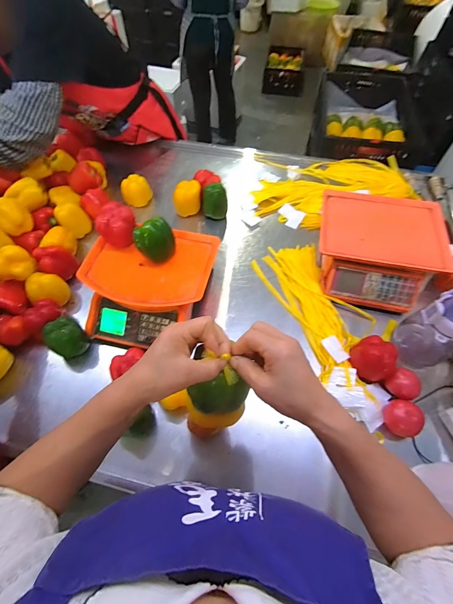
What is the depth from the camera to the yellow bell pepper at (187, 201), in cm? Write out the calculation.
Edges: (186, 180), (186, 218)
Real size across the view ~ 11.7 cm
Size in the image = 218 - 180 = 38 px
Focal length ~ 290 px
Distance = focal length * real size / size in the image = 290 * 11.7 / 38 = 89.3 cm
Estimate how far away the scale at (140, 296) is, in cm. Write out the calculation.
Edges: (76, 273), (211, 273)
Real size across the view ~ 32.1 cm
Size in the image = 211 - 76 = 135 px
Distance = focal length * real size / size in the image = 290 * 32.1 / 135 = 69.0 cm
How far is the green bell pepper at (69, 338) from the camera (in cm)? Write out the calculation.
Edges: (51, 321), (78, 357)
Real size across the view ~ 10.1 cm
Size in the image = sqrt((78 - 51)**2 + (357 - 321)**2) = 45 px
Distance = focal length * real size / size in the image = 290 * 10.1 / 45 = 65.1 cm
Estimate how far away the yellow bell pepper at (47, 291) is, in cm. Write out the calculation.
Edges: (25, 289), (70, 289)
Real size across the view ~ 11.4 cm
Size in the image = 70 - 25 = 45 px
Distance = focal length * real size / size in the image = 290 * 11.4 / 45 = 73.5 cm
